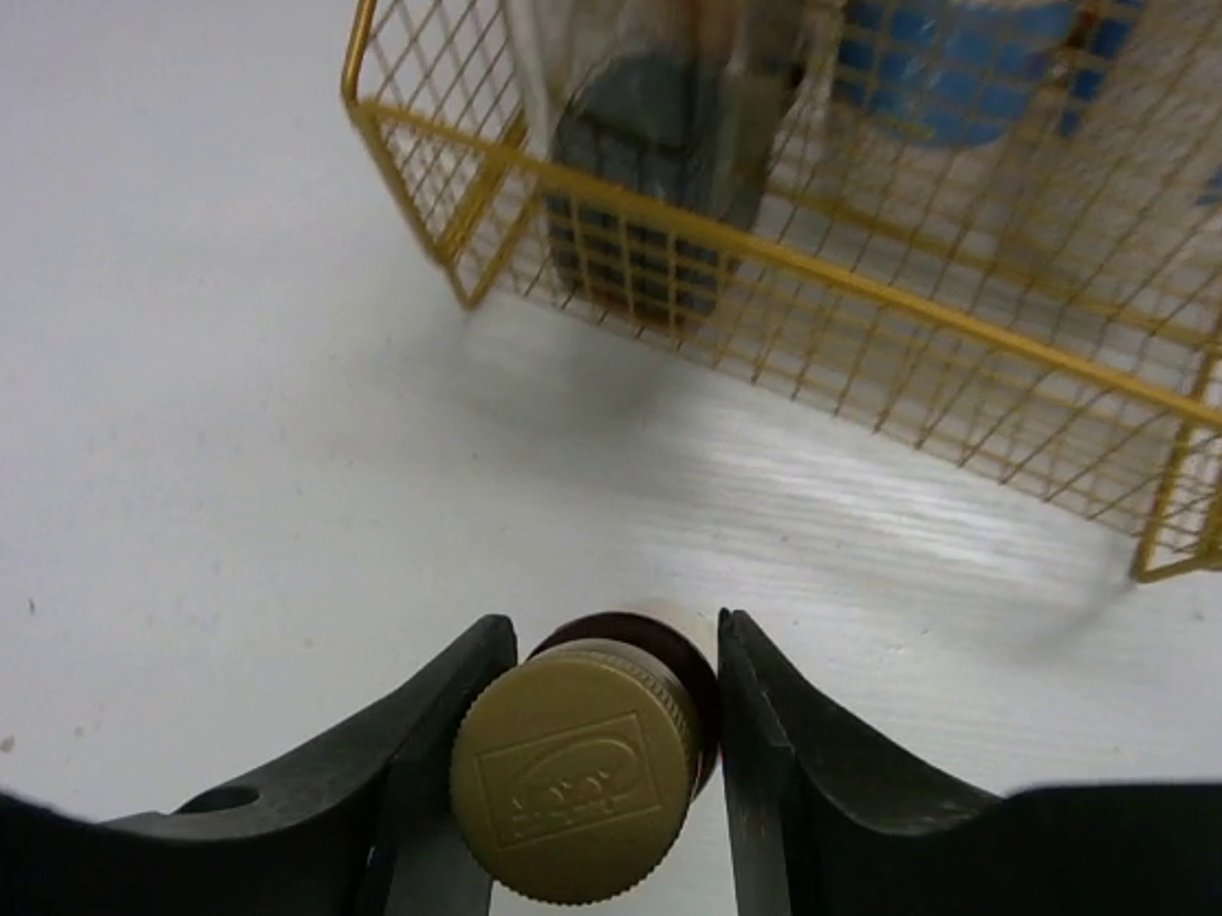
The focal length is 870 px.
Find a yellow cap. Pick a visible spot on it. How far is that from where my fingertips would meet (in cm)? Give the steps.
Where the fingertips would meet: pixel (619, 632), depth ≈ 14.9 cm
Yellow cap: pixel (573, 765), depth ≈ 9.5 cm
Ahead = object depth - fingertip depth = 9.5 - 14.9 = -5.4 cm
Right of the fingertips ≈ -0.3 cm
Down from the fingertips ≈ 0.7 cm
Straight-line distance = √(ahead² + right² + down²) = √((-5.4)² + (-0.3)² + 0.7²) = 5.5 cm
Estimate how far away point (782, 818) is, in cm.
7.0
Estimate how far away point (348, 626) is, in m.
0.30
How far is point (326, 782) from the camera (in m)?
0.08
